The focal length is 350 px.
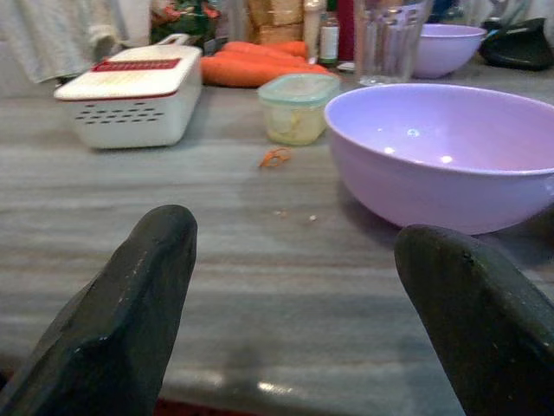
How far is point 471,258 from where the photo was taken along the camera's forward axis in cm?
7.1

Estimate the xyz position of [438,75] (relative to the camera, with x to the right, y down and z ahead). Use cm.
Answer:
(23.7, -19.5, 52.5)

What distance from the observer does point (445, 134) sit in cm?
25.3

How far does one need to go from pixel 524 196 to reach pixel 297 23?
1.841 ft

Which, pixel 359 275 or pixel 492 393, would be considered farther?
pixel 359 275

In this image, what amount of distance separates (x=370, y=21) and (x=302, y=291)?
0.973 feet

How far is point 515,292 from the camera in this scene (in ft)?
0.203

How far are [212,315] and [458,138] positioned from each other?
0.671 ft

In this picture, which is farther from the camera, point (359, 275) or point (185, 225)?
point (359, 275)

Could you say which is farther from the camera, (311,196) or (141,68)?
(141,68)

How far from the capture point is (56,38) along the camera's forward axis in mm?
726

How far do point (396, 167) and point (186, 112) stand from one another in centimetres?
25.5

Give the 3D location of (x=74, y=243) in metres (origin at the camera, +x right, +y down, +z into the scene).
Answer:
(-0.125, 0.023, 0.213)

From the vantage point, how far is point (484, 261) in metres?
0.069

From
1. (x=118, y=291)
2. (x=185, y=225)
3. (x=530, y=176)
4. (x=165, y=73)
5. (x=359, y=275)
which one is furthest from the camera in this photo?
(x=165, y=73)

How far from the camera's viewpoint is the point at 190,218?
9.6 cm

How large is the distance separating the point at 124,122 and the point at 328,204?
7.61 inches

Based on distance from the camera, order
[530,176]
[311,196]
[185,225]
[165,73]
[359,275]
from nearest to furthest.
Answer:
[185,225]
[530,176]
[359,275]
[311,196]
[165,73]

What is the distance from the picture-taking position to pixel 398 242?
0.342 ft

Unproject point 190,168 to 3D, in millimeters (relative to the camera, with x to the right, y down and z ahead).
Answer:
(-75, -32, 295)

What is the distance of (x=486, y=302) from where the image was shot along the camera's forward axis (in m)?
0.065

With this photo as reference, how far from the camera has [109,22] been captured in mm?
727

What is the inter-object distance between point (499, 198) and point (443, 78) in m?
0.449
